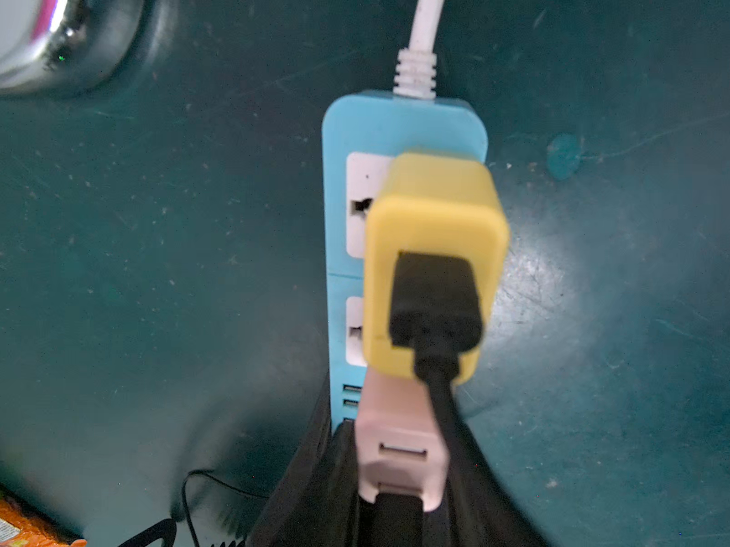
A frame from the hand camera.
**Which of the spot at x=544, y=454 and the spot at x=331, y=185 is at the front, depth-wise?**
spot at x=331, y=185

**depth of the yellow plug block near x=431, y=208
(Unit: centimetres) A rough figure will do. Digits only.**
6

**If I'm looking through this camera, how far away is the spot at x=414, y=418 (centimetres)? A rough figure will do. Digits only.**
8

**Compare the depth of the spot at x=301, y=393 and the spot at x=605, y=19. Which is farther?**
spot at x=301, y=393

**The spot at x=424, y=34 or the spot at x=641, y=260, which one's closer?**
spot at x=424, y=34

